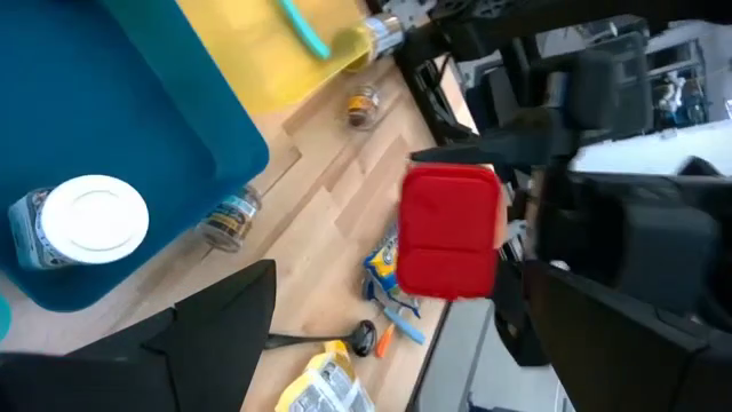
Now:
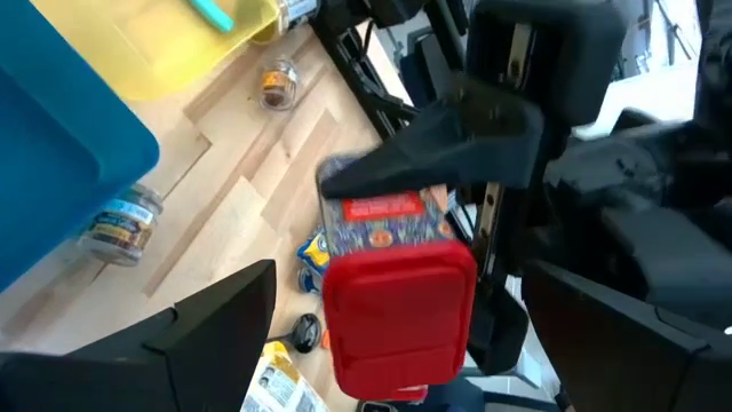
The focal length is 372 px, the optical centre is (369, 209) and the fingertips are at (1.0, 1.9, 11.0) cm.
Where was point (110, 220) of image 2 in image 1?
[223, 210]
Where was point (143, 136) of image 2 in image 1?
[258, 144]
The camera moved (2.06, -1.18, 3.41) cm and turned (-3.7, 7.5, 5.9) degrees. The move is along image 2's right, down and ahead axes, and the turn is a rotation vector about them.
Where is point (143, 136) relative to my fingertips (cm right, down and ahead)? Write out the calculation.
Same point in image 1: (258, 144)
Lens distortion: small
With the camera's turn undone = (258, 144) rotated by (3.7, -7.5, -5.9) degrees = (193, 130)
Parallax in x = 193 - 143 = 50 px
Pixels from centre = 193 - 369 = -176 px
Depth = (focal length * move right - pixels from centre * move ahead) / parallax = (372 * 2.06 - (-176) * 3.41) / 50 = (766.32 - (-600.16)) / 50 = 1366.48 / 50 = 27.3 cm
Right of the camera: about -16.7 cm
Down from the camera: about -5.4 cm
From the fingertips = (right, down, depth) - fingertips = (-16.7, -5.4, 27.3) - (1.0, 1.9, 11.0) = (-17.7, -7.3, 16.3) cm
If I closed now, would that point be between the fingertips? no
